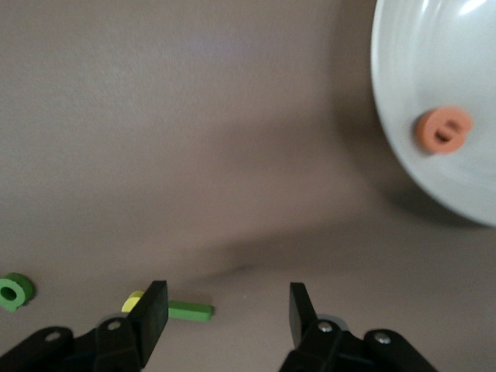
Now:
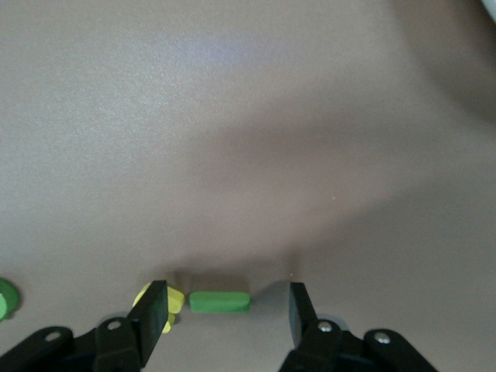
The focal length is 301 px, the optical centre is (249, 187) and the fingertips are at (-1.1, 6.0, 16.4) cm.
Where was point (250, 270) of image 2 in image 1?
[215, 284]
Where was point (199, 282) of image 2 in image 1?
[174, 293]
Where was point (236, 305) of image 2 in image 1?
[201, 314]
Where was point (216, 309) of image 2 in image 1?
[185, 316]
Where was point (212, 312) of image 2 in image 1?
[182, 317]
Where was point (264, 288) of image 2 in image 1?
[224, 301]
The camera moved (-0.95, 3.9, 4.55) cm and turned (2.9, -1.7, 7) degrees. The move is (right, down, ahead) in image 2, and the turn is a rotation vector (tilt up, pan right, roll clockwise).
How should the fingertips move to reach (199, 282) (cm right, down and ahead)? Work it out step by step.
Match in image 1: (174, 293)
Lens distortion: small
With the camera's turn undone = (174, 293) rotated by (-2.9, 1.7, -7) degrees = (197, 318)
Shift in y = 318 - 282 = 36 px
Pixels from centre = 318 - 187 = 131 px
Depth = (focal length * move down - pixels from centre * move ahead) / shift = (301 * 3.9 - 131 * 4.55) / 36 = (1173.9 - 596.05) / 36 = 577.85 / 36 = 16.1 cm
Right of the camera = (x - centre x) * depth / focal length = (199 - 249) * 16.1 / 301 = -2.7 cm
Down from the camera = (y - centre y) * depth / focal length = (282 - 187) * 16.1 / 301 = 5.1 cm
Offset = (right, down, depth) - fingertips = (-2.7, 5.1, 16.1) - (-1.1, 6.0, 16.4) = (-1.6, -0.9, -0.3) cm
Between the fingers? yes
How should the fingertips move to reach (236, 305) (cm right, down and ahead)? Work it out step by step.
Match in image 1: (201, 314)
Lens distortion: small
With the camera's turn undone = (201, 314) rotated by (-2.9, 1.7, -7) degrees = (226, 336)
Shift in y = 336 - 305 = 31 px
Pixels from centre = 336 - 187 = 149 px
Depth = (focal length * move down - pixels from centre * move ahead) / shift = (301 * 3.9 - 149 * 4.55) / 31 = (1173.9 - 677.95) / 31 = 495.95 / 31 = 16.0 cm
Right of the camera = (x - centre x) * depth / focal length = (236 - 249) * 16.0 / 301 = -0.7 cm
Down from the camera = (y - centre y) * depth / focal length = (305 - 187) * 16.0 / 301 = 6.3 cm
Offset = (right, down, depth) - fingertips = (-0.7, 6.3, 16.0) - (-1.1, 6.0, 16.4) = (0.4, 0.3, -0.4) cm
Between the fingers? yes
